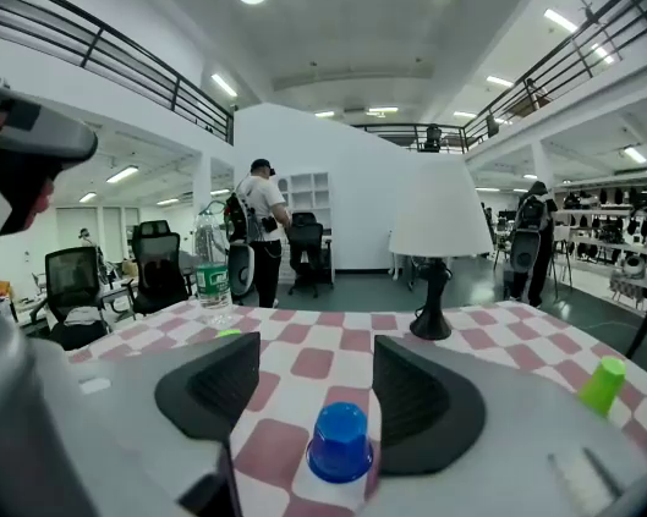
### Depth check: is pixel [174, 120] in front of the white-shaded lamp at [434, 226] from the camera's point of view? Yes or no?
no

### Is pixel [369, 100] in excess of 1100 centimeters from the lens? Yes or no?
no

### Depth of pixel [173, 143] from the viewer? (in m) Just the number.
1.77

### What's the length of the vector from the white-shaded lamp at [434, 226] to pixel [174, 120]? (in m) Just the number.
3.07

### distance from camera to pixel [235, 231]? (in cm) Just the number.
134

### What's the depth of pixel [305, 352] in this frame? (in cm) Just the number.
34

